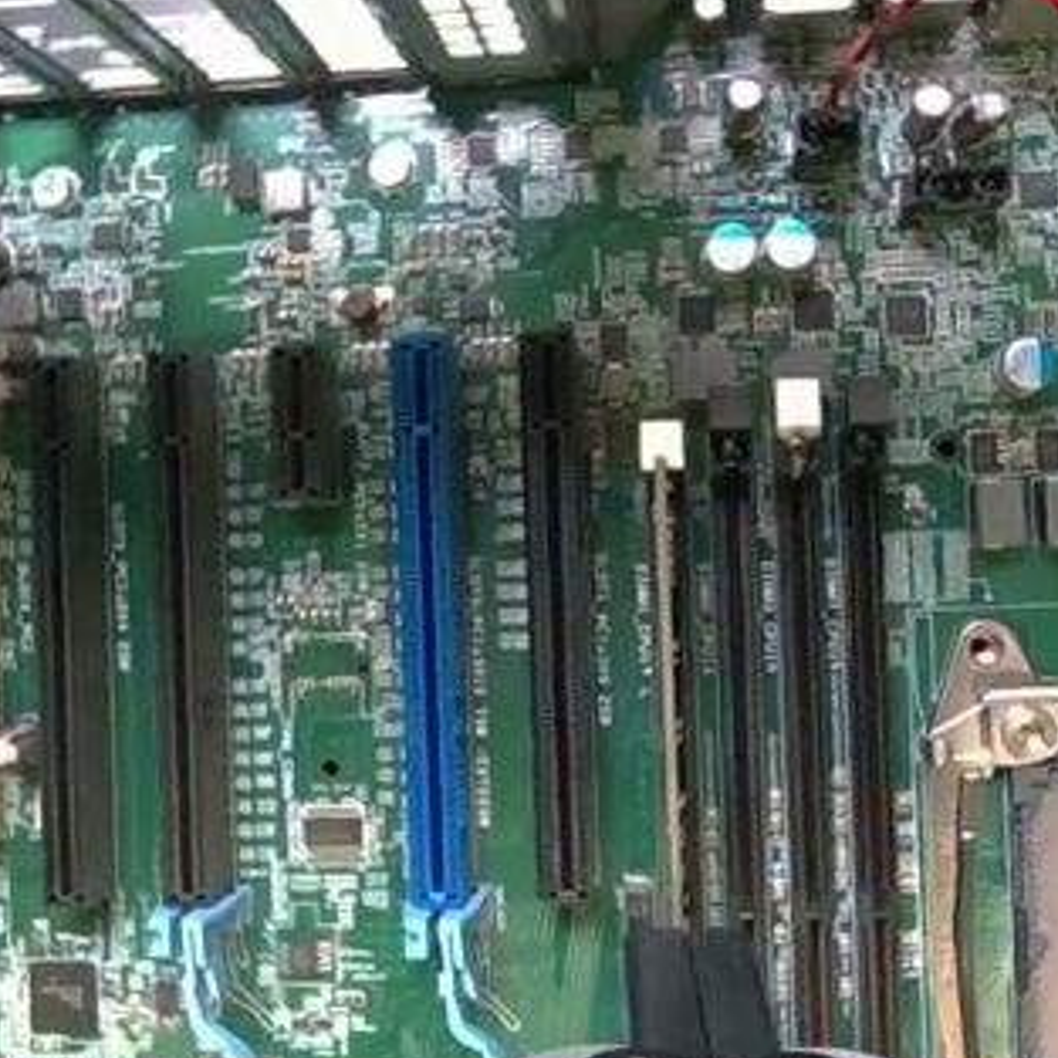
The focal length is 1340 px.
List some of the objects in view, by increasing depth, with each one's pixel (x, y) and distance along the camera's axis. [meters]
1. cylindrical capacitor: [931, 103]; 0.203 m
2. black RAM slot: [549, 383]; 0.211 m
3. black PCIe slot: [799, 532]; 0.212 m
4. blue PCIe slot: [424, 370]; 0.213 m
5. black PCIe slot: [187, 424]; 0.216 m
6. black PCIe slot: [72, 549]; 0.220 m

